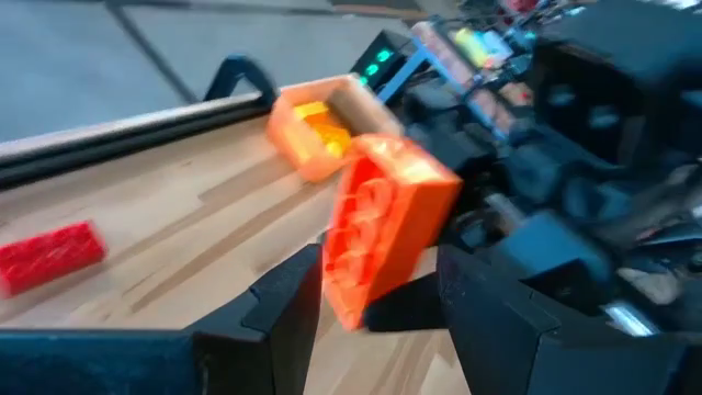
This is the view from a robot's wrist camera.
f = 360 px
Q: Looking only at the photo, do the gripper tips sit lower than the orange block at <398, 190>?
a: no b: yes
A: b
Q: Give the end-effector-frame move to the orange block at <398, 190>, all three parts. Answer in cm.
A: 0.5 cm right, then 1.9 cm up, then 1.4 cm forward.
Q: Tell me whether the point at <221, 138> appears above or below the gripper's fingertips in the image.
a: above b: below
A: a
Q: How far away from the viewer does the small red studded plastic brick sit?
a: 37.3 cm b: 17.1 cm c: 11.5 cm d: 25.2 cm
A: d
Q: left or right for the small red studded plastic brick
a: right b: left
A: b
